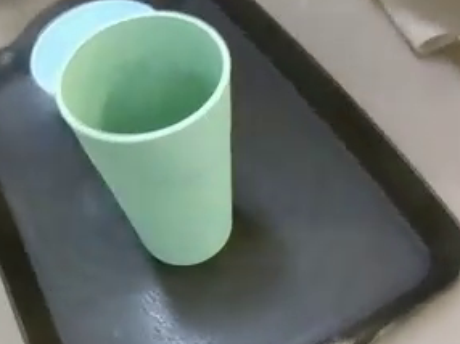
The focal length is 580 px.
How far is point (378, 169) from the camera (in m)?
0.400
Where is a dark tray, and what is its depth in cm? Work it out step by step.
Location: (314, 253)
Edges: (14, 309), (338, 85)
Size in pixels = √((338 - 14)² + (309 - 85)²) = 394 px
Real size ≈ 28.7 cm
Depth = focal length · real size / size in pixels = 580 · 28.7 / 394 = 42.2 cm
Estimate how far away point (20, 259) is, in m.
0.418
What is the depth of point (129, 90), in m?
0.333
